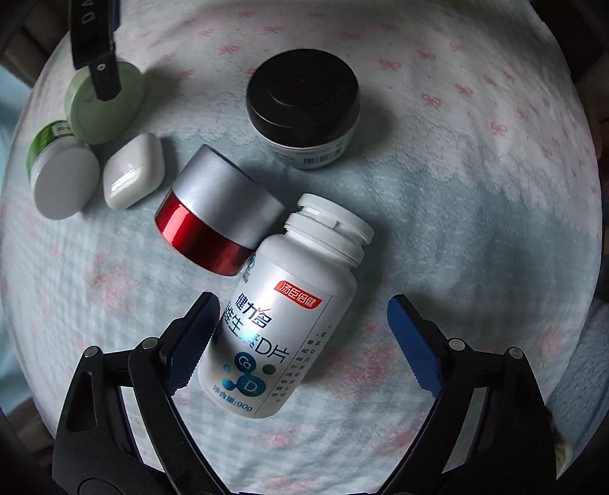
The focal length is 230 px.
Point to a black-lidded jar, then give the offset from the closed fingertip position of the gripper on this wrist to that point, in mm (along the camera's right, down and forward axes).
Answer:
(304, 110), offset (0, -85, -43)

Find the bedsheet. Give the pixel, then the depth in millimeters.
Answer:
(475, 213), 125 millimeters

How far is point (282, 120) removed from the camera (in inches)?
3.44

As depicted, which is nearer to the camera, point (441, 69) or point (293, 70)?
point (293, 70)

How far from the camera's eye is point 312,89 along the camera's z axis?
0.284ft

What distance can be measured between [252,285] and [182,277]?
7.2 cm

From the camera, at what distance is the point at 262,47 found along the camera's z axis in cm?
13.6

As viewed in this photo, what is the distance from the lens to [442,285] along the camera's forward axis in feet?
0.413

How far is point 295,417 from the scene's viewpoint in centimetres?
12.9

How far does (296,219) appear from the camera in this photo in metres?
0.099

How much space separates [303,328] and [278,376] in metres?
0.028

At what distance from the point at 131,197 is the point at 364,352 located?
0.181 m

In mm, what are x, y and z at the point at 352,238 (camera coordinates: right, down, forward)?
(21, 2, 100)

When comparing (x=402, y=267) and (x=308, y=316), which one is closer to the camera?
(x=308, y=316)

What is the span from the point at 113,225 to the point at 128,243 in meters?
0.023

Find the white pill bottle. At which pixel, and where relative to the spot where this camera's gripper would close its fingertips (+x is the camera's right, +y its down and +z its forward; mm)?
(289, 316), offset (-6, -2, -43)

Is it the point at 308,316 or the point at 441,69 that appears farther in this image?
the point at 441,69

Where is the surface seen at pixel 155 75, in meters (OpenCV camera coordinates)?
(-0.129, -0.137, 0.138)

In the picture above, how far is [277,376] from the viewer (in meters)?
0.090

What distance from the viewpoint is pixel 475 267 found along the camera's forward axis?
0.124 m
